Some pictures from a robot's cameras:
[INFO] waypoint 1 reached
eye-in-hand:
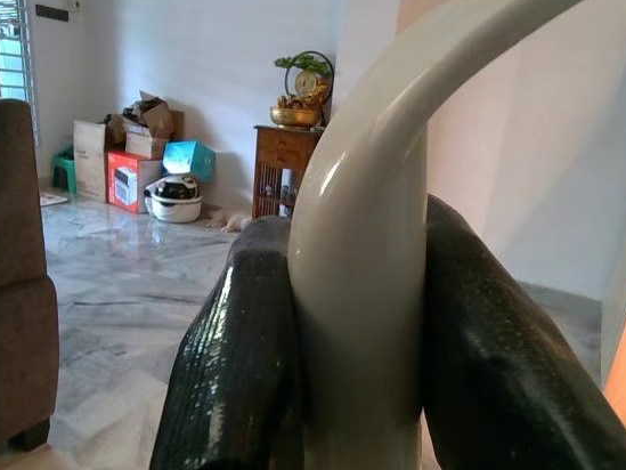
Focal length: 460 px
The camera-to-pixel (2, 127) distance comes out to 85.7 cm.
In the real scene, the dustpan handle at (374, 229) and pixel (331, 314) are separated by 1.4 cm, point to point.
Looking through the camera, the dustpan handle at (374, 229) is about 6.1 cm away.
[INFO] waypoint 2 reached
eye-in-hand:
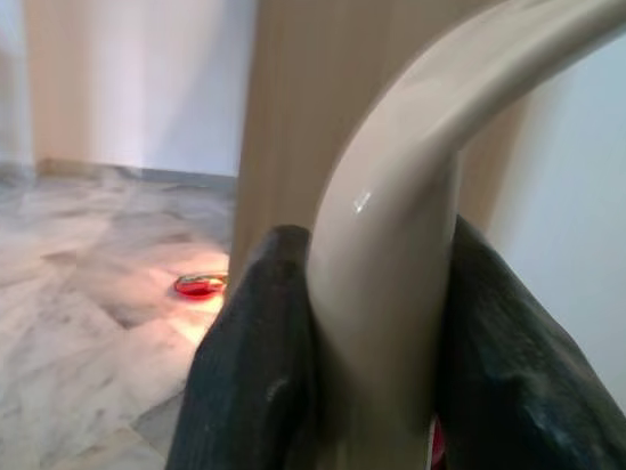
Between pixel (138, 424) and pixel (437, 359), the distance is 116.2 cm.
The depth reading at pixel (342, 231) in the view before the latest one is 6.2 cm.
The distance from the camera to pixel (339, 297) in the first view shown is 6.5 cm.
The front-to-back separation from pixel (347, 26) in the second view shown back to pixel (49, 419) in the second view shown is 27.2 cm.
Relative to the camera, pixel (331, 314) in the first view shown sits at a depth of 6.7 cm.
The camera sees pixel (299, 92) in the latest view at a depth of 77.2 cm.
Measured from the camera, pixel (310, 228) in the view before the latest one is 6.6 cm away.
